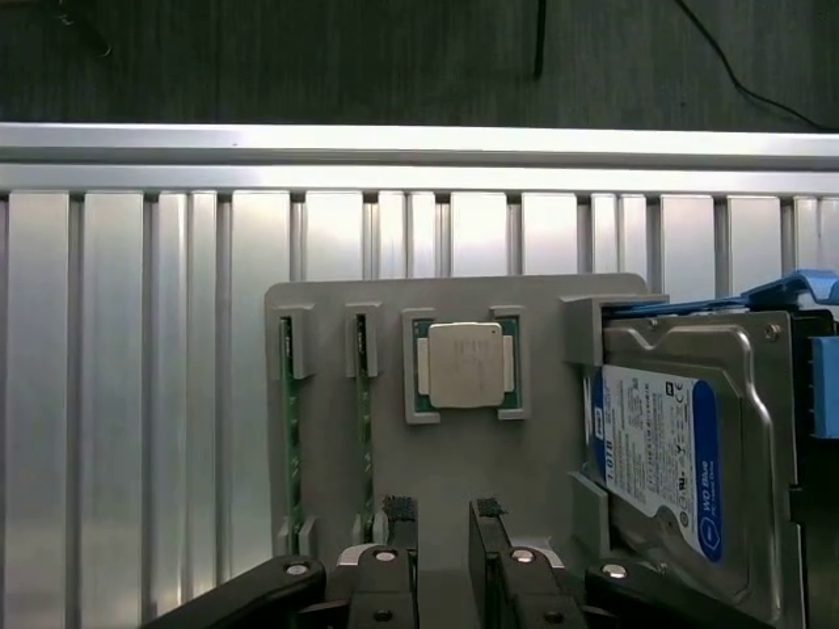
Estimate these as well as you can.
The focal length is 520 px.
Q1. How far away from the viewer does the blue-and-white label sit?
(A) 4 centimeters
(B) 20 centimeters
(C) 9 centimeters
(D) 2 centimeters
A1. B

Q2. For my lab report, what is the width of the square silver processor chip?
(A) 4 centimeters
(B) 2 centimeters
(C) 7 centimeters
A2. A

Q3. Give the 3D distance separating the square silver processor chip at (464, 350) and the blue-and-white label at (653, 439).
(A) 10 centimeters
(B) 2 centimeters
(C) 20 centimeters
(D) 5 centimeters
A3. A

